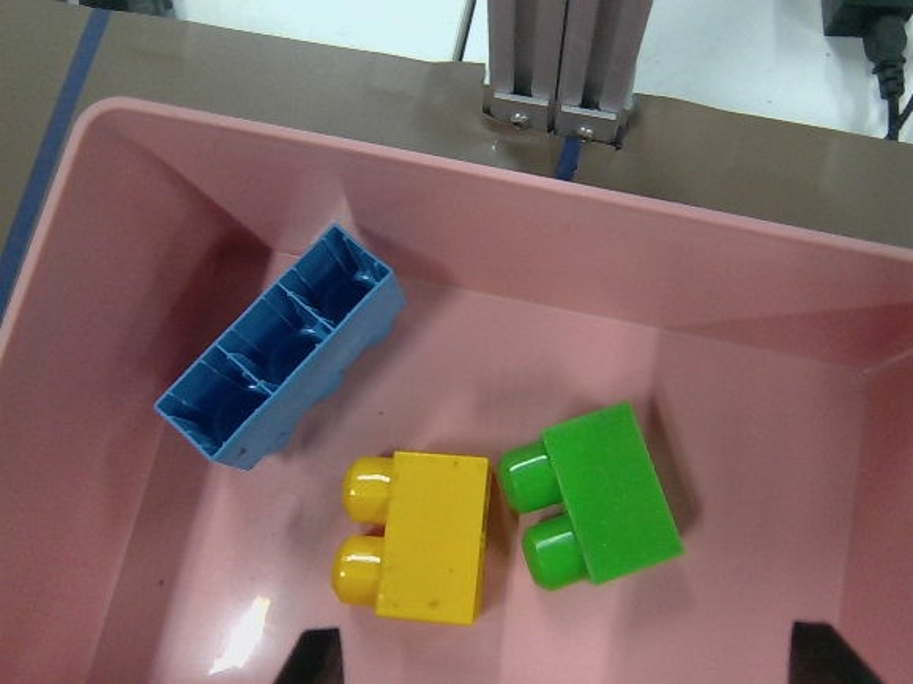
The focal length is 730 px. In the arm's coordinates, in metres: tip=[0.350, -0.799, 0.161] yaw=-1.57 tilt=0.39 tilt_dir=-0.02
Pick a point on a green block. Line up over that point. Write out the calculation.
Green block: at (590, 465)
Spot straight below the gripper: (536, 615)
Offset right in the picture: about 0.021 m
Offset up in the picture: about 0.057 m
Picture right, in the arm's axes = (cos(yaw), sin(yaw)) = (cos(-1.57), sin(-1.57)) = (0.001, -1.000)
Picture up, in the arm's axes = (-sin(yaw), cos(yaw)) = (1.000, 0.001)
Move = offset right * picture right + offset up * picture up = 0.021 * (0.001, -1.000) + 0.057 * (1.000, 0.001) = (0.057, -0.021) m
Goal = tip + move = (0.350, -0.799) + (0.057, -0.021) = (0.407, -0.820) m
Distance to move = sqrt(0.057^2 + (-0.021)^2) = 0.061 m
Lined up before moving (within 0.02 m)? 0.061 >= 0.02, so no
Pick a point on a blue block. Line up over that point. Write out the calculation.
Blue block: at (281, 358)
Spot straight below the gripper: (536, 615)
Offset right in the picture: about -0.104 m
Offset up in the picture: about 0.104 m
Picture right, in the arm's axes = (cos(yaw), sin(yaw)) = (cos(-1.57), sin(-1.57)) = (0.001, -1.000)
Picture up, in the arm's axes = (-sin(yaw), cos(yaw)) = (1.000, 0.001)
Move = offset right * picture right + offset up * picture up = -0.104 * (0.001, -1.000) + 0.104 * (1.000, 0.001) = (0.104, 0.104) m
Goal = tip + move = (0.350, -0.799) + (0.104, 0.104) = (0.454, -0.695) m
Distance to move = sqrt(0.104^2 + 0.104^2) = 0.147 m
Lined up before moving (within 0.02 m)? 0.147 >= 0.02, so no
